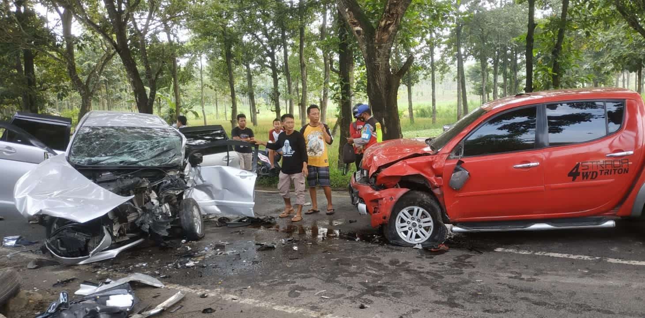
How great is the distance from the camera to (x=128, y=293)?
157 inches

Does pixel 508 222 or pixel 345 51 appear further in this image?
pixel 345 51

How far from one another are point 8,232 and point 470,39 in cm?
3369

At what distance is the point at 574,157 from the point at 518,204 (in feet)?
2.65

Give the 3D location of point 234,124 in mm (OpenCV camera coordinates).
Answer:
(-5685, -2203, 29172)

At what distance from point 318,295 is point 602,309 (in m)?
2.37

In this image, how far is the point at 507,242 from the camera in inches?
225

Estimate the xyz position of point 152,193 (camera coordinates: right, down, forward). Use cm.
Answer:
(-221, 45, 586)

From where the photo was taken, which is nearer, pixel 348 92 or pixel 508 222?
pixel 508 222

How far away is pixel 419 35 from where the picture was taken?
537 inches

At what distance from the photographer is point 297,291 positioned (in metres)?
4.30

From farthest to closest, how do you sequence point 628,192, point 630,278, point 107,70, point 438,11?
point 107,70 → point 438,11 → point 628,192 → point 630,278

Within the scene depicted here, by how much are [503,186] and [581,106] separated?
1351 millimetres

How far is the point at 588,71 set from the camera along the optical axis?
36.8 meters

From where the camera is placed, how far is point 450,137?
577 centimetres

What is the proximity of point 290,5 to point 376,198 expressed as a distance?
15597 millimetres

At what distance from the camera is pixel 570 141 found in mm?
5281

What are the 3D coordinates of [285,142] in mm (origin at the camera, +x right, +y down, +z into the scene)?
(-599, -271, 7406)

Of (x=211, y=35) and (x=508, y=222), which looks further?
(x=211, y=35)

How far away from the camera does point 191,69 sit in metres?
32.6

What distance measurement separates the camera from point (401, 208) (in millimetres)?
5625

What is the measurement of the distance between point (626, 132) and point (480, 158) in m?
1.66

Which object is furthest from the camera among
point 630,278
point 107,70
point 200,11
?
point 107,70
